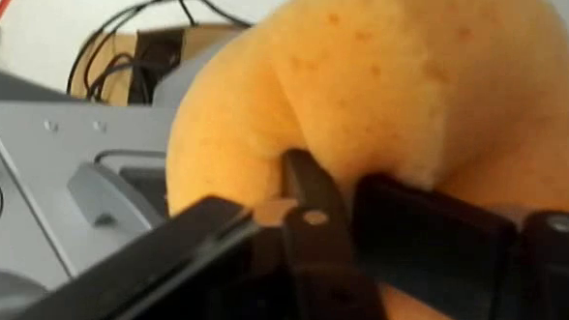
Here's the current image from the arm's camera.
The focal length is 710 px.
Tell me how far into the scene pixel (x=134, y=177) sits, measured from the camera.
about 36.9 cm
Tell me how far into the scene pixel (x=181, y=4) sits, measured from the camera.
about 134.5 cm
Tell me how far into the scene pixel (x=76, y=208) sits, measured from the camera.
about 31.9 cm
Tell me how far into the scene pixel (x=202, y=235) sits, measured from the camera.
about 11.9 cm
Tell me how far into the scene pixel (x=350, y=269) sits, measured from the camera.
about 10.5 cm
Tell me how far into the scene pixel (x=55, y=190) sits, measured from the camera.
about 31.9 cm
What distance separates pixel (x=34, y=15) from pixel (x=76, y=208)?
about 149.5 cm
